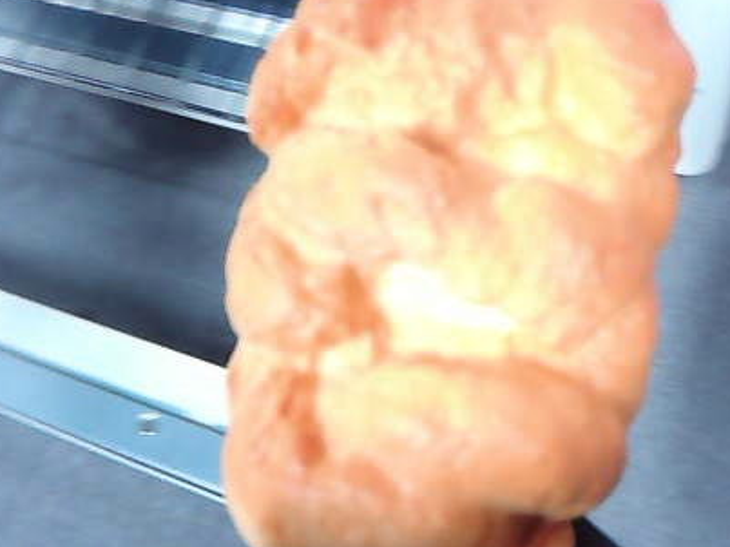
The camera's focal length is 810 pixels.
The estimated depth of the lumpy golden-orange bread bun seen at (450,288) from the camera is 8.2 cm.
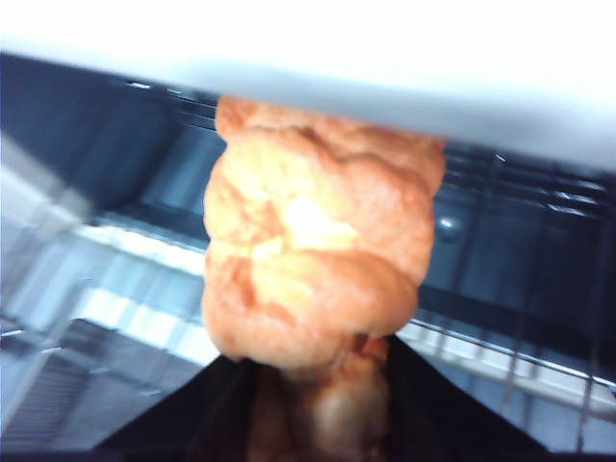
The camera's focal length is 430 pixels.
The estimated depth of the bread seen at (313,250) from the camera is 8.2 cm.
